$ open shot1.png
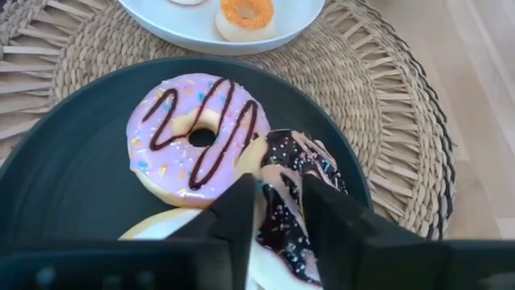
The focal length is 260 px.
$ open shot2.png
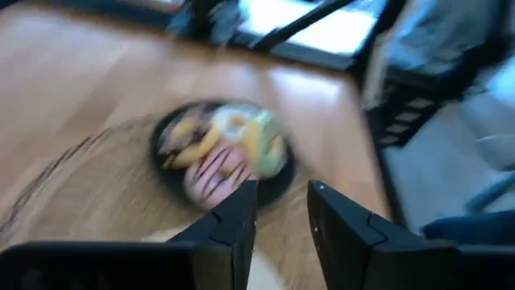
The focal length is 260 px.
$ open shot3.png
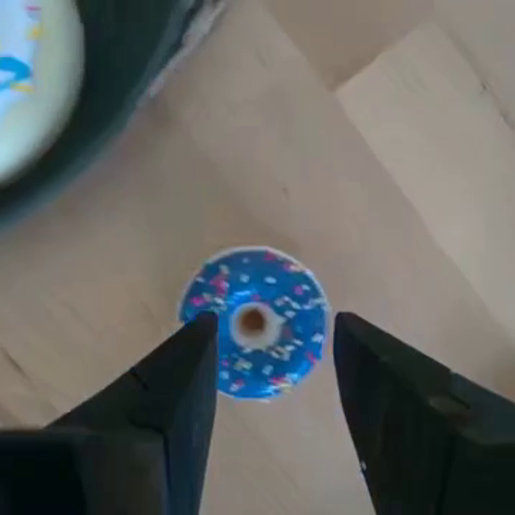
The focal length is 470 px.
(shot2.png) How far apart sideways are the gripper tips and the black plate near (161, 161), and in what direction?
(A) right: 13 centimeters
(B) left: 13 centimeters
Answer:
B
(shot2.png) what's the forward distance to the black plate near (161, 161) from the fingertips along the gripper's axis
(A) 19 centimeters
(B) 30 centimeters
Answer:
A
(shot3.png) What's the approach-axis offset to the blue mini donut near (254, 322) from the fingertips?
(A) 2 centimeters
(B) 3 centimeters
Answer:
B
